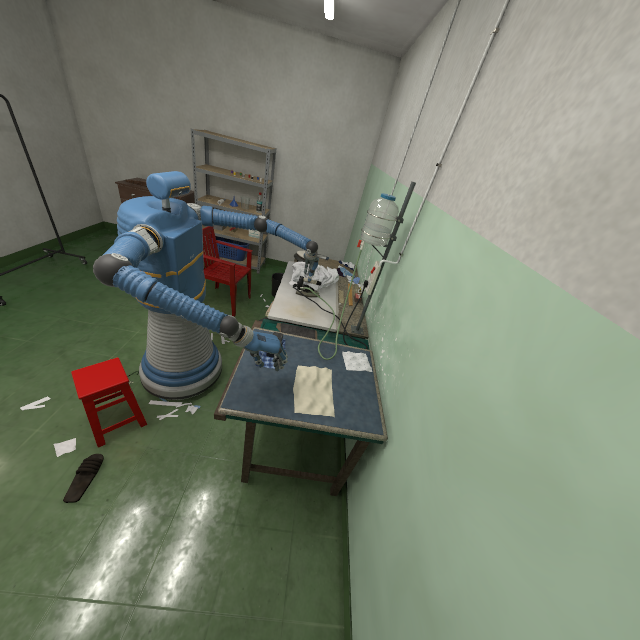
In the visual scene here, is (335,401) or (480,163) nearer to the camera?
(480,163)

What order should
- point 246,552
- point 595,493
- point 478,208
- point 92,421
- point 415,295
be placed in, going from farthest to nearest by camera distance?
1. point 92,421
2. point 246,552
3. point 415,295
4. point 478,208
5. point 595,493

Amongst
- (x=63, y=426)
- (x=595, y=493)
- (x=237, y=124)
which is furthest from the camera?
(x=237, y=124)

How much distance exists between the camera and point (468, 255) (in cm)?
87.6

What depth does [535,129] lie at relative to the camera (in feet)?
2.283

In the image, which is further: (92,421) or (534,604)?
(92,421)

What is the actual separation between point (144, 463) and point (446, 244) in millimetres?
2071

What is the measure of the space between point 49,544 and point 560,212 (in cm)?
236.5

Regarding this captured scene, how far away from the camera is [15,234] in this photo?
2.813 metres

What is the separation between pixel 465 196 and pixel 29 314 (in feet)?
11.411

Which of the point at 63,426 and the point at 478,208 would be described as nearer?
the point at 478,208

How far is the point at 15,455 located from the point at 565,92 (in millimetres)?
2846

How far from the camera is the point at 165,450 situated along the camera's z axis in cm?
167.6

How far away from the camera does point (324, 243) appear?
13.022ft

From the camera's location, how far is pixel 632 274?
425 millimetres

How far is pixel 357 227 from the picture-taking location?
3.374m

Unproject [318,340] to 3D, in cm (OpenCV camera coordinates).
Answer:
(-1.0, 13.1, 164.6)

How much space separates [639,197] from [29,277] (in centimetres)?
427.7

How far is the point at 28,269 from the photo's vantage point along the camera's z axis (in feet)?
9.229

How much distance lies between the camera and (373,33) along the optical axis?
2372 mm

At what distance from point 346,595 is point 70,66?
546.2cm

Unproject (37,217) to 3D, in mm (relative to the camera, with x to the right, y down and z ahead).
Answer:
(-3297, -1196, 2998)

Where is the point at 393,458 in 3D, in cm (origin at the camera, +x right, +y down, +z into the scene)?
(31.7, 59.8, 110.9)
